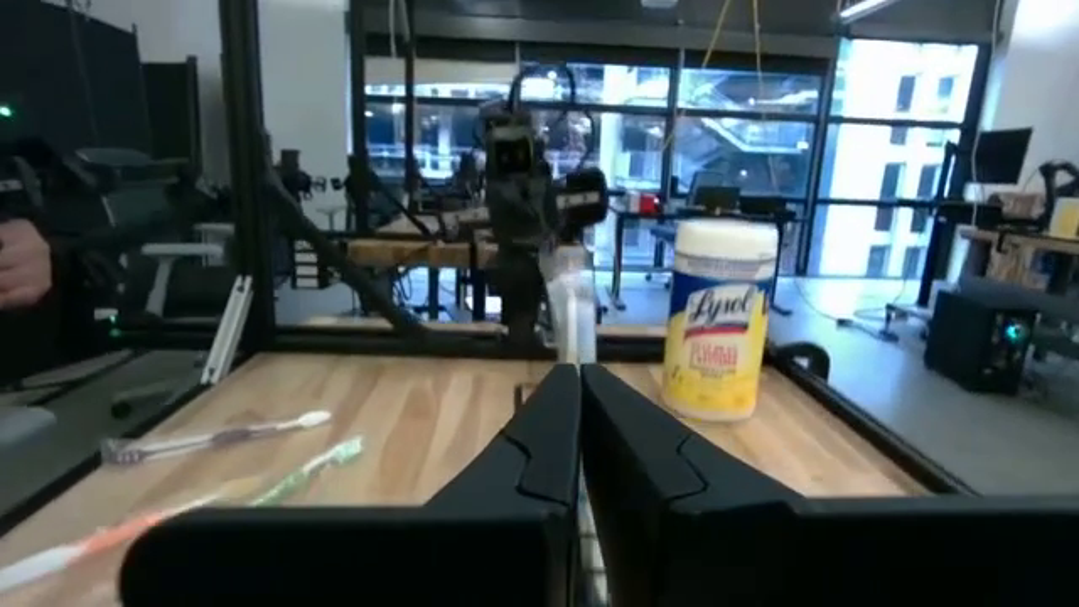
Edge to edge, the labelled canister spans 4 inches.
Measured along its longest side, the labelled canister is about 8 inches.
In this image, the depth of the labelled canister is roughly 22 inches.
